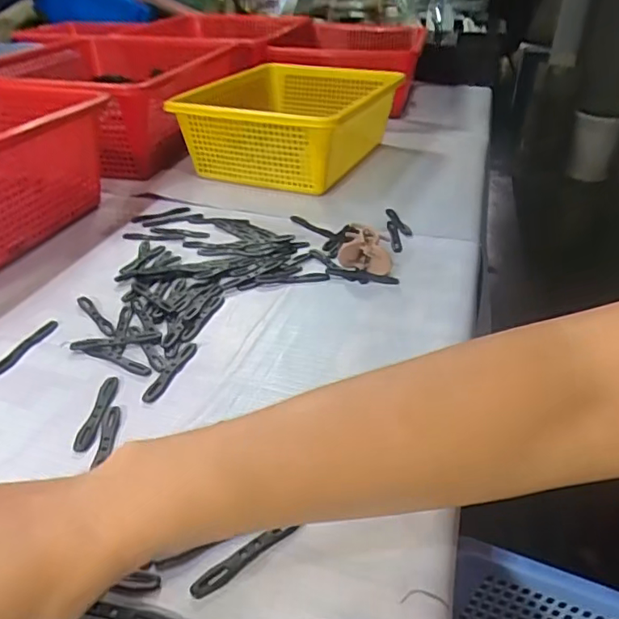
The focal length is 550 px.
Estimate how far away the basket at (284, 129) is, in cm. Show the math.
Edge pixels: (164, 106), (388, 121)
Real size ≈ 32.6 cm
Size in the image = √((388 - 164)² + (121 - 106)²) = 225 px
Distance from the camera = focal length · real size / size in the image = 550 · 32.6 / 225 = 79.7 cm
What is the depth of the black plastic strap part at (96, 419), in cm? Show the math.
Edge pixels: (115, 376), (77, 452)
Real size ≈ 5.8 cm
Size in the image = √((115 - 77)² + (452 - 376)²) = 85 px
Distance from the camera = focal length · real size / size in the image = 550 · 5.8 / 85 = 37.5 cm
